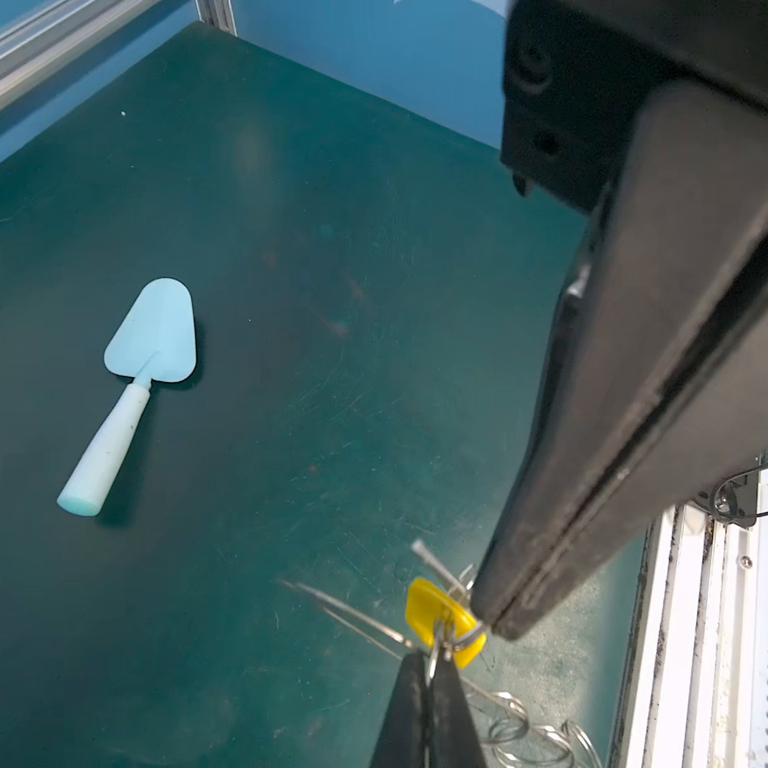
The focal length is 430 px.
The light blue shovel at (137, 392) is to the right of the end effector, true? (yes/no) no
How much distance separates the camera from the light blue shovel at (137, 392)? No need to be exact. around 35 cm
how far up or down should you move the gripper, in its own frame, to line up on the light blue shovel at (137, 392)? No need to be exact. down 4 cm
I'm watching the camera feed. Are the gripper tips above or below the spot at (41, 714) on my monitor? above
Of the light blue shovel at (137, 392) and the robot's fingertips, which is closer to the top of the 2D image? the light blue shovel at (137, 392)
